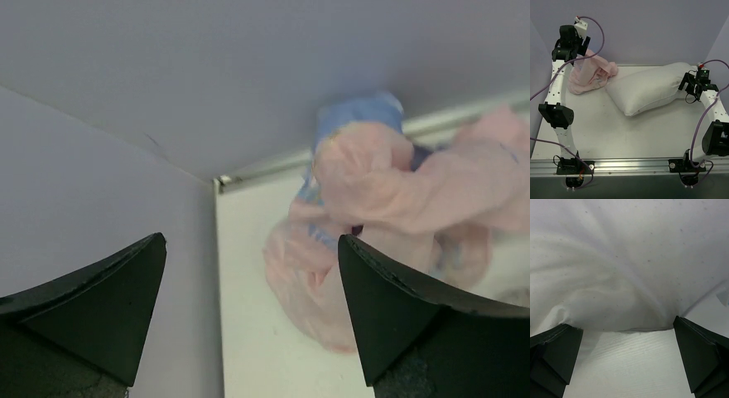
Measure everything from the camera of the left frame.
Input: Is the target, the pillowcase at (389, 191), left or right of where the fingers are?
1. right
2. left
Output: 1
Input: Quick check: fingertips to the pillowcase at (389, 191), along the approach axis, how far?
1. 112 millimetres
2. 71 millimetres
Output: 1
